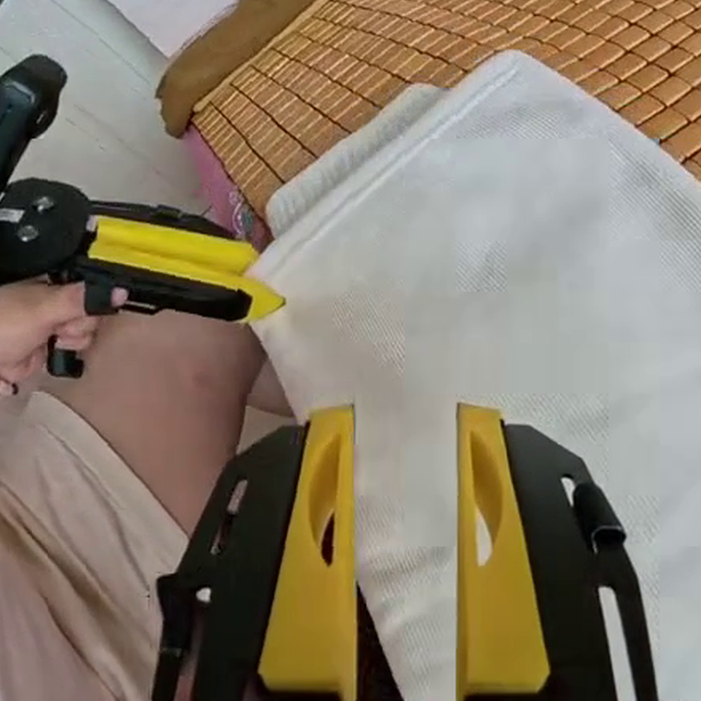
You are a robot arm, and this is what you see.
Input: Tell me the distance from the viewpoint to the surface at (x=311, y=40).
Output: 58.2 centimetres
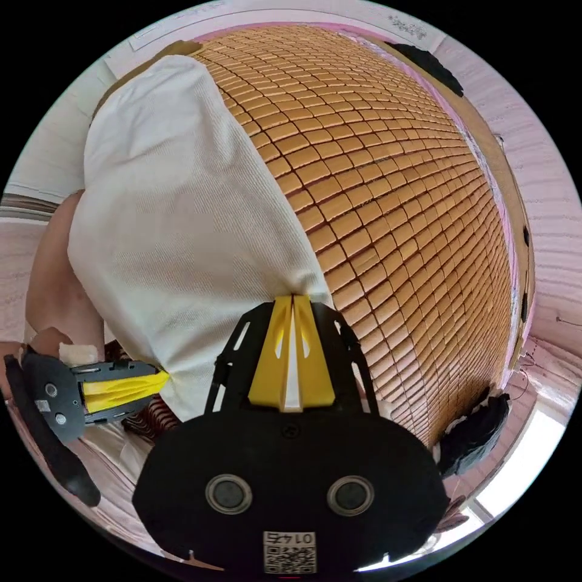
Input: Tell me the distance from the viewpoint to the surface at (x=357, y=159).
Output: 17.7 centimetres
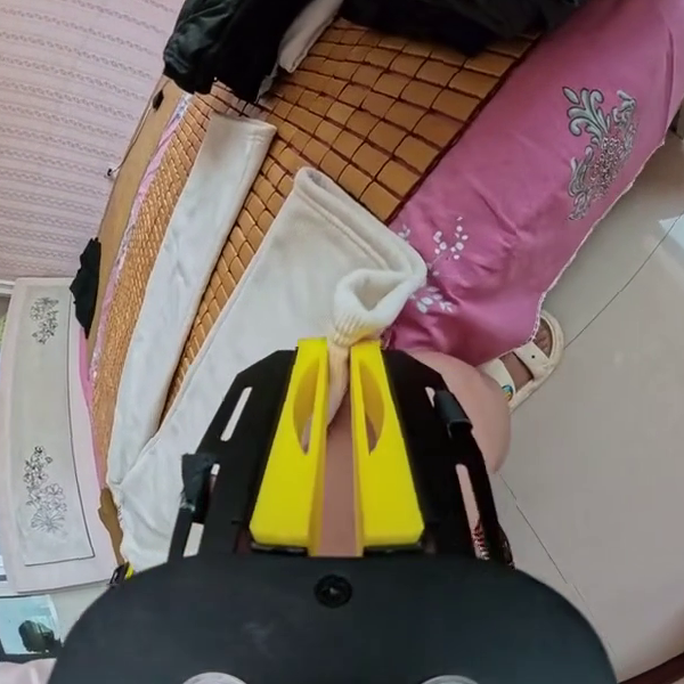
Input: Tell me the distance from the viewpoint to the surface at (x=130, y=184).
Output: 109.1 centimetres
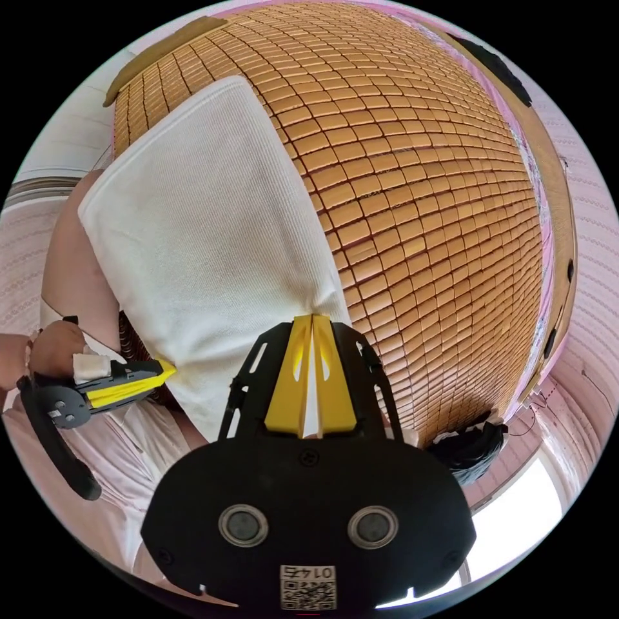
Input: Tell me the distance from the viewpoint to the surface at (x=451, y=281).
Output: 23.9 centimetres
